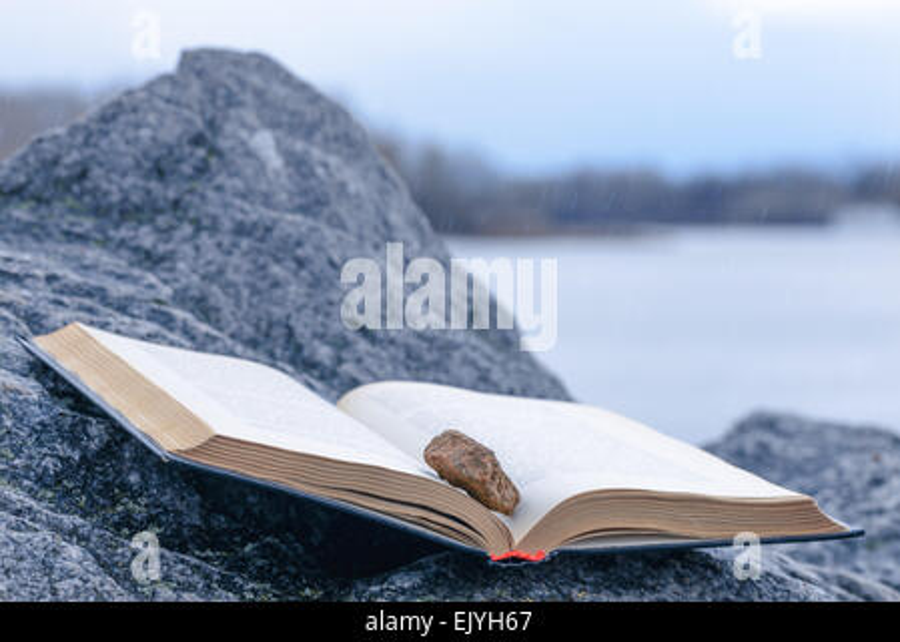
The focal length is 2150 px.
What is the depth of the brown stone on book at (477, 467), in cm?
88.8
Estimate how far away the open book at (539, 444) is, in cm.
90.0
